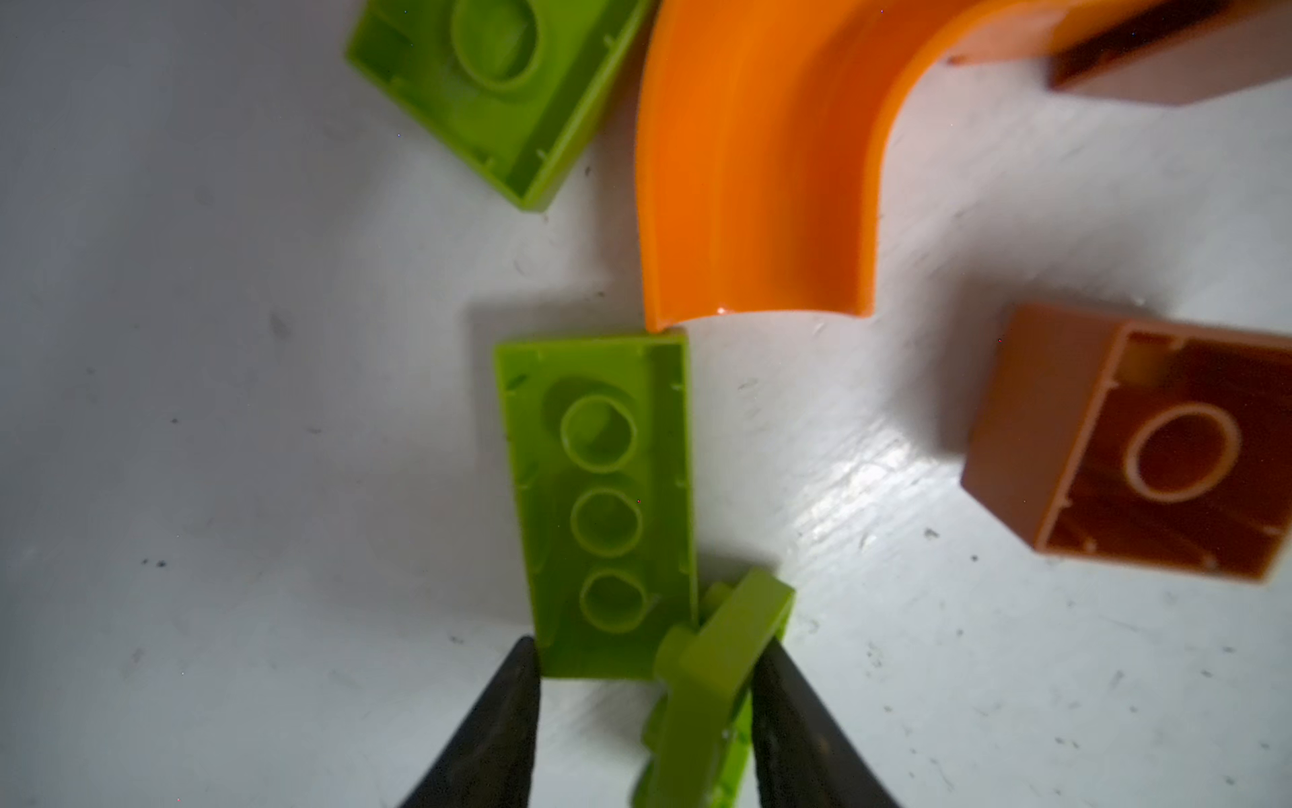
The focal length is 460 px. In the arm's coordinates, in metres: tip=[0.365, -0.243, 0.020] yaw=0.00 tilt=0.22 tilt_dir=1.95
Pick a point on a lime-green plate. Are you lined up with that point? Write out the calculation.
Lime-green plate: pixel (713, 685)
Where the gripper would land: (640, 657)
Gap right in the image ≈ 0.013 m
Gap up in the image ≈ 0.013 m (measured in the arm's xy plane; from this camera angle, the point appears below the landing spot)
Image right, in the arm's axes = (cos(yaw), sin(yaw)) = (cos(0.00), sin(0.00)) = (1.000, 0.000)
Image up, in the arm's axes = (-sin(yaw), cos(yaw)) = (0.000, 1.000)
Move = gap right * image right + gap up * image up = 0.013 * (1.000, 0.000) + 0.013 * (0.000, 1.000) = (0.013, 0.013) m
Goal = tip + move = (0.365, -0.243) + (0.013, 0.013) = (0.378, -0.230) m
Distance to move = sqrt(0.013^2 + 0.013^2) = 0.018 m
Lined up (within 0.02 m)? 0.018 < 0.02, so yes
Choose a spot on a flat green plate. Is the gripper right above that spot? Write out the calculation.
Flat green plate: pixel (601, 503)
Where the gripper would land: (640, 657)
Gap right in the image ≈ -0.007 m
Gap up in the image ≈ 0.034 m
Image right, in the arm's axes = (cos(yaw), sin(yaw)) = (cos(0.00), sin(0.00)) = (1.000, 0.000)
Image up, in the arm's axes = (-sin(yaw), cos(yaw)) = (0.000, 1.000)
Move = gap right * image right + gap up * image up = -0.007 * (1.000, 0.000) + 0.034 * (0.000, 1.000) = (-0.007, 0.034) m
Goal = tip + move = (0.365, -0.243) + (-0.007, 0.034) = (0.358, -0.209) m
Distance to move = sqrt((-0.007)^2 + 0.034^2) = 0.035 m
Lined up (within 0.02 m)? 0.035 >= 0.02, so no
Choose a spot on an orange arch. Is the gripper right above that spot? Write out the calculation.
Orange arch: pixel (754, 174)
Where the gripper would land: (640, 657)
Gap right in the image ≈ 0.017 m
Gap up in the image ≈ 0.085 m
Image right, in the arm's axes = (cos(yaw), sin(yaw)) = (cos(0.00), sin(0.00)) = (1.000, 0.000)
Image up, in the arm's axes = (-sin(yaw), cos(yaw)) = (0.000, 1.000)
Move = gap right * image right + gap up * image up = 0.017 * (1.000, 0.000) + 0.085 * (0.000, 1.000) = (0.017, 0.085) m
Goal = tip + move = (0.365, -0.243) + (0.017, 0.085) = (0.382, -0.158) m
Distance to move = sqrt(0.017^2 + 0.085^2) = 0.087 m
Lined up (within 0.02 m)? 0.087 >= 0.02, so no
